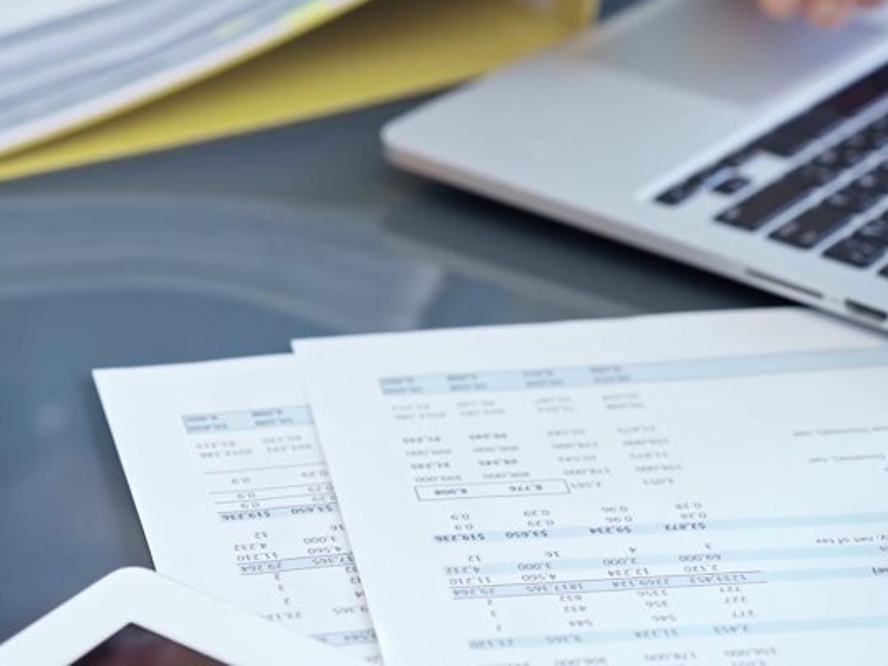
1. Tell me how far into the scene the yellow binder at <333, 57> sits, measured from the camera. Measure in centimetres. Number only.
89.7
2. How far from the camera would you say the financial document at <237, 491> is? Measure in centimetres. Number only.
68.4
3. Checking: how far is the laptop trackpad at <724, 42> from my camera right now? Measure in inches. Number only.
34.3
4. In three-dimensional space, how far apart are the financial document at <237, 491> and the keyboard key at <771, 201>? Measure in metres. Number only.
0.198
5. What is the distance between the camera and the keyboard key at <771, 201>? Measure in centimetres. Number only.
77.5
